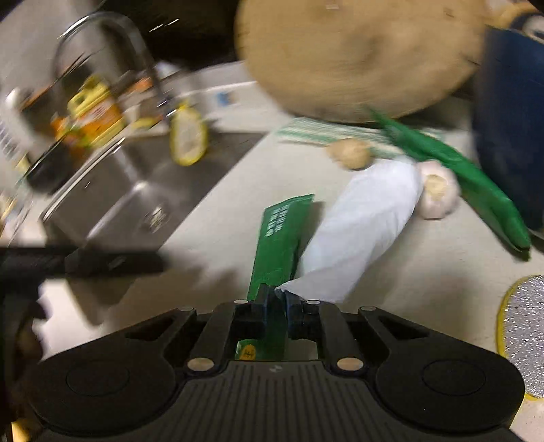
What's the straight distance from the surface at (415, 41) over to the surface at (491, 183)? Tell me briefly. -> 18.6cm or so.
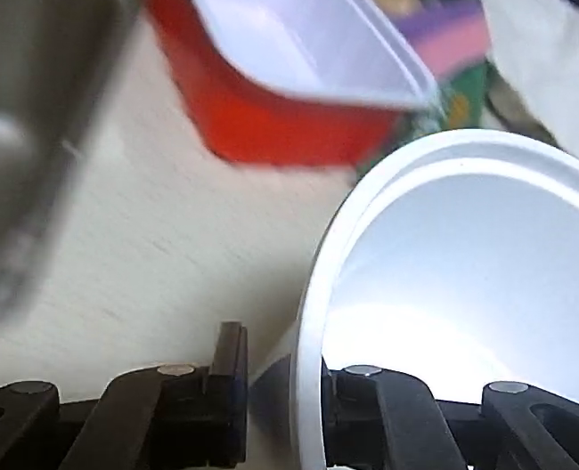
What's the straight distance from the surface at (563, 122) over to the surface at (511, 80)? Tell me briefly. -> 4.5cm or so.
